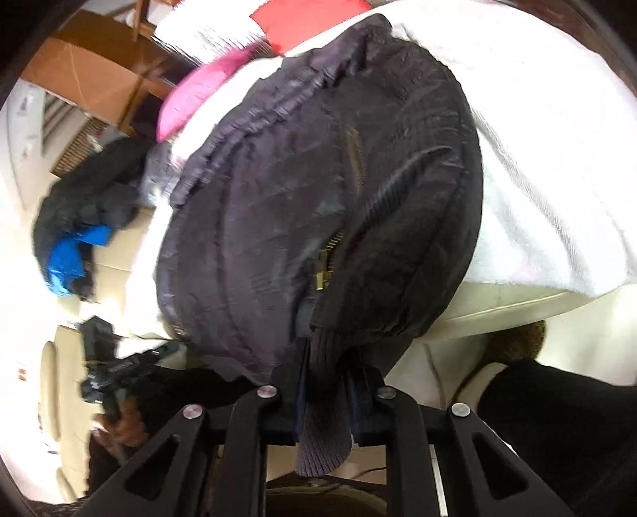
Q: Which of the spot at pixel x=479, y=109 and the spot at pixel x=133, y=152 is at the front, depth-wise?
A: The spot at pixel x=479, y=109.
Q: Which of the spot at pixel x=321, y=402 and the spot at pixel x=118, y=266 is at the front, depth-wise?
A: The spot at pixel x=321, y=402.
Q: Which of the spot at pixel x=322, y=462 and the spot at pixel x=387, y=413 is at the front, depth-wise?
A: The spot at pixel x=387, y=413.
